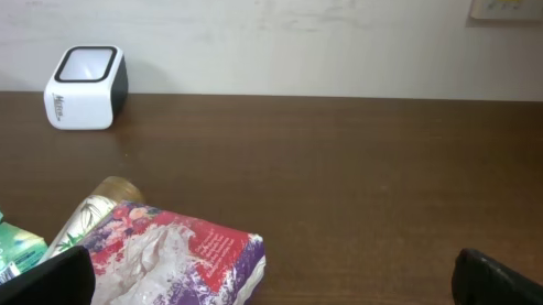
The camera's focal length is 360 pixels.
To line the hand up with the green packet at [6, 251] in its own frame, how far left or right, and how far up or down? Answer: Left 20.4 centimetres; down 12.3 centimetres
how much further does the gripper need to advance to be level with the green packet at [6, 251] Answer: 13.8 centimetres
